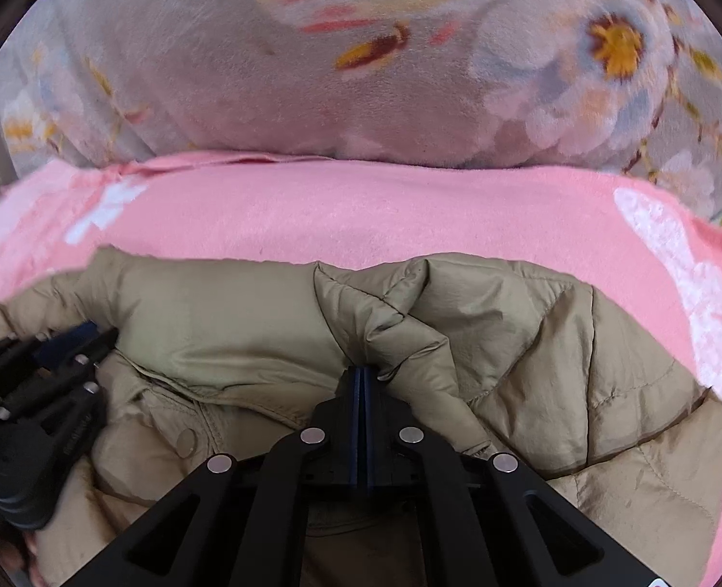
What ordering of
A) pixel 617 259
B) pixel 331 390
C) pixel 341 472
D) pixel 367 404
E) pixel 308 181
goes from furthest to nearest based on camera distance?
pixel 308 181, pixel 617 259, pixel 331 390, pixel 367 404, pixel 341 472

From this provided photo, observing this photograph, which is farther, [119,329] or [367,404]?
[119,329]

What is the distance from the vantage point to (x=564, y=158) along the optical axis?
220 millimetres

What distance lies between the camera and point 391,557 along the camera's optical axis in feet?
0.208

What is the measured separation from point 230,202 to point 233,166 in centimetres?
7.2

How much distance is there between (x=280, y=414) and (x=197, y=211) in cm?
18.4

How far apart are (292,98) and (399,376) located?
0.218 meters

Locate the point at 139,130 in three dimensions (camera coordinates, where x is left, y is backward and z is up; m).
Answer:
(0.255, -0.235, 0.190)

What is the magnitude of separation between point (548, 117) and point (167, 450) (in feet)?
1.072

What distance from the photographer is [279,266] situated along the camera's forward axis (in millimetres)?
128

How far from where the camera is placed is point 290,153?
264 millimetres

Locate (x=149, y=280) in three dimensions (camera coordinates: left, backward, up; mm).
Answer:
(105, -122, 7)

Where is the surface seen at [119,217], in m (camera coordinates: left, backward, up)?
(0.236, -0.215, 0.076)

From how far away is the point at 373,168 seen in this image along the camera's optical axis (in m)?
0.241

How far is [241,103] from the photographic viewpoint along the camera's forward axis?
20.5 cm

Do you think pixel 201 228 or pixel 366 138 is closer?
pixel 201 228

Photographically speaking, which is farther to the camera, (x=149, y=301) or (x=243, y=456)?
(x=149, y=301)

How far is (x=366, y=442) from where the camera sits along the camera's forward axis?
73 millimetres

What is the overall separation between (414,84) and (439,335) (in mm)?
180

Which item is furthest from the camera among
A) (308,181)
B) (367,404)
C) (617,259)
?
(308,181)

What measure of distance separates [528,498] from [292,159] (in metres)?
0.298

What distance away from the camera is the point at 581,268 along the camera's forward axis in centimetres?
14.2

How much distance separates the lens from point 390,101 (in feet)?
0.634
